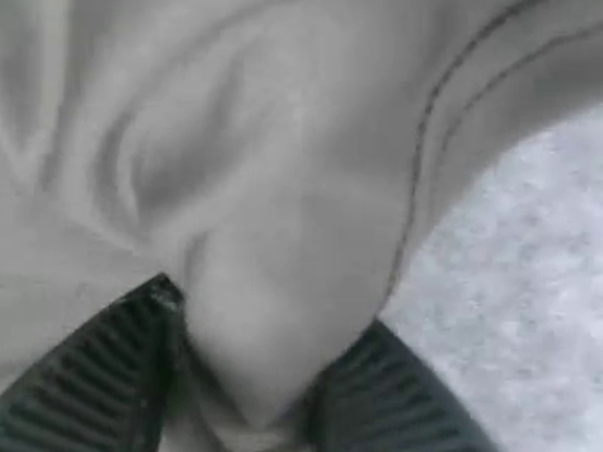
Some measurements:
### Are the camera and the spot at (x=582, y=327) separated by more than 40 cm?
nope

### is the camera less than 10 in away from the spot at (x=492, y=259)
yep

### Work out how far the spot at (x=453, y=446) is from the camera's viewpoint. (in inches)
3.5

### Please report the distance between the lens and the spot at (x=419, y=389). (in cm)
10.1

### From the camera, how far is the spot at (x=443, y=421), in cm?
9.5

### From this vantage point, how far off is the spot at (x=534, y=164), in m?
0.171

